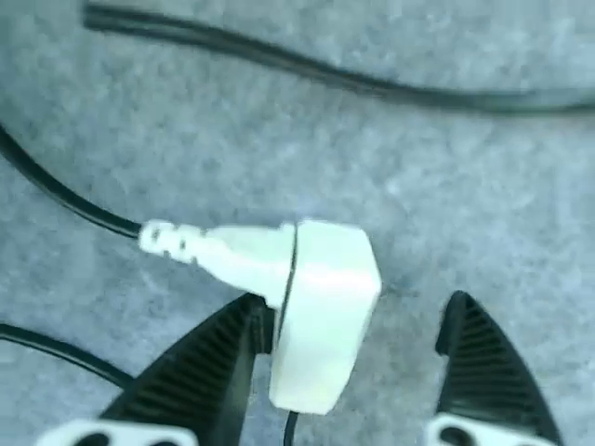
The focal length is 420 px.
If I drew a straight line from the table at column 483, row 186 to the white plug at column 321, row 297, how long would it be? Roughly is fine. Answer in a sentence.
Measured point to point, the table at column 483, row 186 and the white plug at column 321, row 297 are 5 cm apart.
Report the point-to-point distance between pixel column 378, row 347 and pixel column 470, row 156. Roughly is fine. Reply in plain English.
Straight-line distance, pixel column 378, row 347 to pixel column 470, row 156: 7 cm.
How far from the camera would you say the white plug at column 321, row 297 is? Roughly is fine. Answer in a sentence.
The white plug at column 321, row 297 sits 11 cm from the camera.
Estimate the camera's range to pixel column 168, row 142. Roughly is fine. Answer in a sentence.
The depth of pixel column 168, row 142 is 12 cm.
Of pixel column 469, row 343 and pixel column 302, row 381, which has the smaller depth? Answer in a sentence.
Checking pixel column 469, row 343 against pixel column 302, row 381, the one with less depth is pixel column 469, row 343.
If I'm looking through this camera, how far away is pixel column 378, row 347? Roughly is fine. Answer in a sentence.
Relative to the camera, pixel column 378, row 347 sits at a depth of 14 cm.
